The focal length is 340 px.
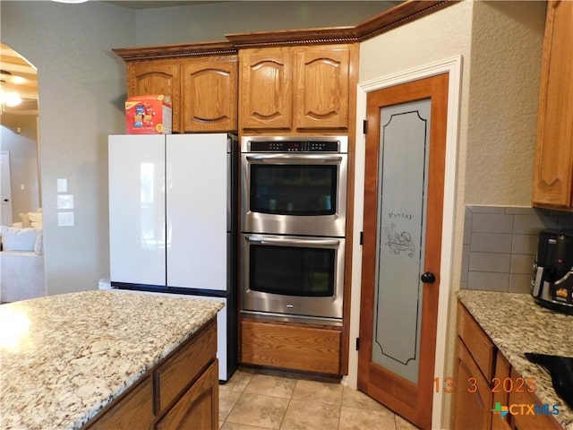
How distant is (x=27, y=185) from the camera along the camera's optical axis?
7461mm

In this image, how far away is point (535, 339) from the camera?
118 cm

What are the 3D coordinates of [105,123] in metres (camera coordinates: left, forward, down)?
(1.56, 2.95, -0.79)

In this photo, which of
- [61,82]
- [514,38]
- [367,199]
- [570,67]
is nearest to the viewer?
[570,67]

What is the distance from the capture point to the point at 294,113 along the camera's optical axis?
7.68 ft

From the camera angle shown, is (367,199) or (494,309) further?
(367,199)

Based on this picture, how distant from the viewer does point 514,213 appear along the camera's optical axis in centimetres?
169

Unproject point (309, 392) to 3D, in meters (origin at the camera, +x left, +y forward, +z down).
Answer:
(-0.15, 2.32, 1.20)

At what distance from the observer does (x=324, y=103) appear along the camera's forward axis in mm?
2281

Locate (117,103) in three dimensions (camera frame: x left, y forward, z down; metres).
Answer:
(1.48, 3.01, -0.98)

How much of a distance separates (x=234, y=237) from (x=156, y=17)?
7.05 feet

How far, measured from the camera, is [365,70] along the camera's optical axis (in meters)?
2.17

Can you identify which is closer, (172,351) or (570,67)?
(172,351)

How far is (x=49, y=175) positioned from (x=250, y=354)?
2.16 metres

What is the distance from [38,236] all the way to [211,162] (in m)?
2.75

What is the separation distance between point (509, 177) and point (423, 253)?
57cm

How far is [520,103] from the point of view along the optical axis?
1.66 metres

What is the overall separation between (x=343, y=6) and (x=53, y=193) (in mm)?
2785

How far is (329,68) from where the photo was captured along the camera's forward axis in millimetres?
2254

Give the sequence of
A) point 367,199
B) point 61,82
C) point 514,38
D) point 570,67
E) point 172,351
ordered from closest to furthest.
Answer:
point 172,351, point 570,67, point 514,38, point 367,199, point 61,82

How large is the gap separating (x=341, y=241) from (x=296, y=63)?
1230mm

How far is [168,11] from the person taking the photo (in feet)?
9.88

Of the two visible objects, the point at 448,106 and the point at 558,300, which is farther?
the point at 448,106
